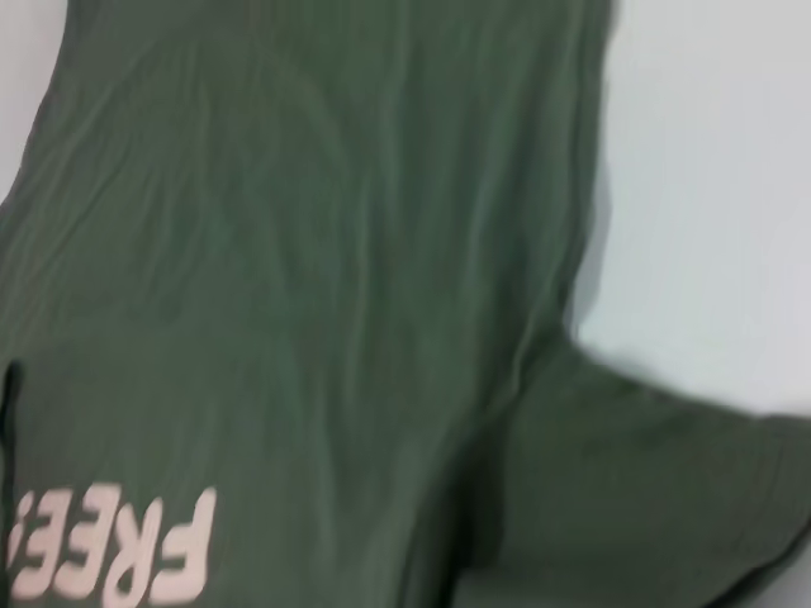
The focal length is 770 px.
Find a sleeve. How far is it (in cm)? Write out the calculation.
Position in the image: (646, 497)
Edges: (500, 469), (780, 567)
Apparent size = √((780 - 500)² + (567 - 469)²) = 297 px
Physical size ≈ 9.0 cm
Distance = focal length × physical size / apparent size = 770 × 9.0 / 297 = 23.3 cm
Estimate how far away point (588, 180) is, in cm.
29.5
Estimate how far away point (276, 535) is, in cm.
31.6
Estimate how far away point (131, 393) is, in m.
0.418
